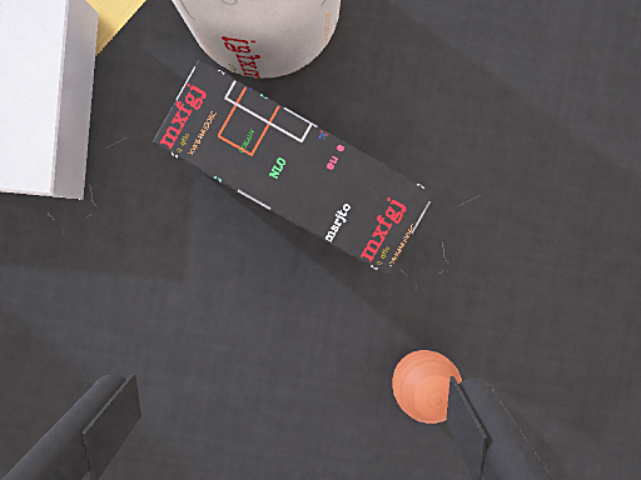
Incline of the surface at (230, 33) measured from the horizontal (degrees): 90
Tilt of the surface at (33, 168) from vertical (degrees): 90
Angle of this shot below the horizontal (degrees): 88
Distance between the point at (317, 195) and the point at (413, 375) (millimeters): 90
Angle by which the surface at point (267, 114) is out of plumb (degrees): 90
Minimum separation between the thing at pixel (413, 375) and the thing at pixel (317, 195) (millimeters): 44
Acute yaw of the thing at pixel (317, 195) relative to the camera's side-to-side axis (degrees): 29
